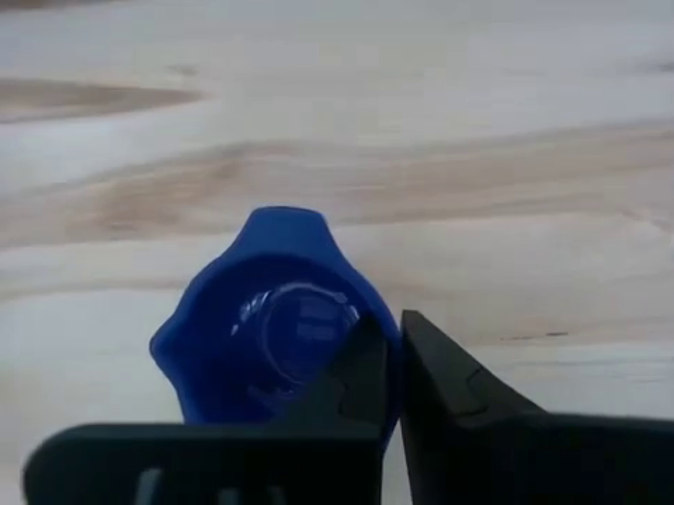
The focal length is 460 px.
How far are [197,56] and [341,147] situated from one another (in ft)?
0.202

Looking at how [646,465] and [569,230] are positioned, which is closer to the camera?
[646,465]

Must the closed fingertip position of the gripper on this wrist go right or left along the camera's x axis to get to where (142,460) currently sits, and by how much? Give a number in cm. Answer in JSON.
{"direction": "left", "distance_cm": 2.6}

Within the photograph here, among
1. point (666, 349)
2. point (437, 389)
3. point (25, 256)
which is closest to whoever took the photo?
point (437, 389)

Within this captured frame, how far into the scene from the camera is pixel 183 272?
0.161 m

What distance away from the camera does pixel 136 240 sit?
16.3 cm

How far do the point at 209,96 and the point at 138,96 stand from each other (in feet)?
0.087

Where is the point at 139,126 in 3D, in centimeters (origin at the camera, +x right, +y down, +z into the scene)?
(-7.1, -4.5, 16.4)

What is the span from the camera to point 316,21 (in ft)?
0.525

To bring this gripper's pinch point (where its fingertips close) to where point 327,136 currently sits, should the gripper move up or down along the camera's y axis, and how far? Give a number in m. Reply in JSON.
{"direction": "up", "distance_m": 0.060}

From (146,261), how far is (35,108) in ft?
0.233

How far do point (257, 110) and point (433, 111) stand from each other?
0.061m

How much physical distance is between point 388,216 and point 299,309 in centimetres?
5.6

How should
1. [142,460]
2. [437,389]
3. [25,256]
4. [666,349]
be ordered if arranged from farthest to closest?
[25,256]
[666,349]
[437,389]
[142,460]

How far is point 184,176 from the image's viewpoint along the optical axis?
0.162 metres

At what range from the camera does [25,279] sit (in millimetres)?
167

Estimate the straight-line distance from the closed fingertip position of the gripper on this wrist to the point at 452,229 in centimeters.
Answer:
6.0

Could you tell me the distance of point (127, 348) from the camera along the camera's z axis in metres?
0.163

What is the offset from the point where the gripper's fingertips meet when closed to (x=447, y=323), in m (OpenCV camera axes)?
(0.026, 0.004, 0.045)

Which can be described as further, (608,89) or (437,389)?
(608,89)

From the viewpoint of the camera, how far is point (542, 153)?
0.152m

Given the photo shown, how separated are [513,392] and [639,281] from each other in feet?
0.358

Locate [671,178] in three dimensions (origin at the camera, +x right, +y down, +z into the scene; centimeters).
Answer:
(11.0, -2.4, 14.8)

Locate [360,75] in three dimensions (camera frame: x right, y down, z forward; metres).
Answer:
(0.008, -0.061, 0.158)

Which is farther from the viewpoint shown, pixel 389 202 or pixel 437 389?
pixel 389 202

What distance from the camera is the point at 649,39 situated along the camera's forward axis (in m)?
0.150

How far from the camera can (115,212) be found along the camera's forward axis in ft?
0.538
